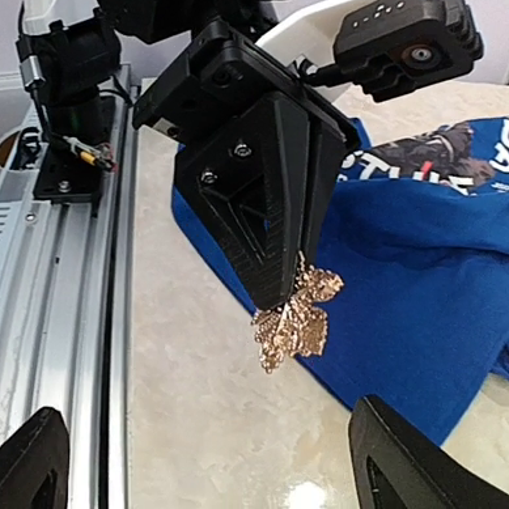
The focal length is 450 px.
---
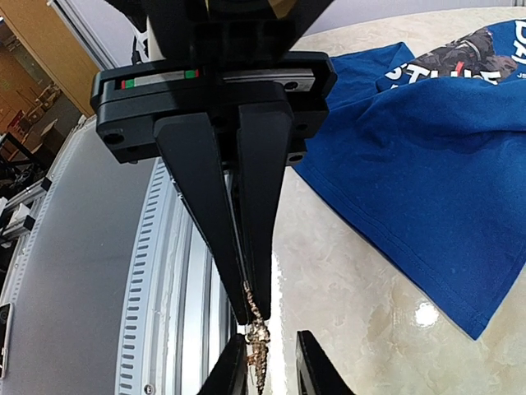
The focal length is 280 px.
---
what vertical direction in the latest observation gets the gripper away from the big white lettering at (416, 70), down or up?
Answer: down
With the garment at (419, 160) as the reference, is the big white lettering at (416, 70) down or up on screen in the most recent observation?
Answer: up
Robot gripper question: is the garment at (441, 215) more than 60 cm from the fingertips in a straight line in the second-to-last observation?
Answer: no
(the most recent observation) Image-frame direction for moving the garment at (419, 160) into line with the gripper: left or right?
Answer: left
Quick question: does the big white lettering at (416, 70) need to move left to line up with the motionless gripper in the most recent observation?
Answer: yes
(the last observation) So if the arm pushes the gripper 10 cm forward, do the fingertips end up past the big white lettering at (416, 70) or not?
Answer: no
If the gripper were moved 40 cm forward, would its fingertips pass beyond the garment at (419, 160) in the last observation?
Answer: yes
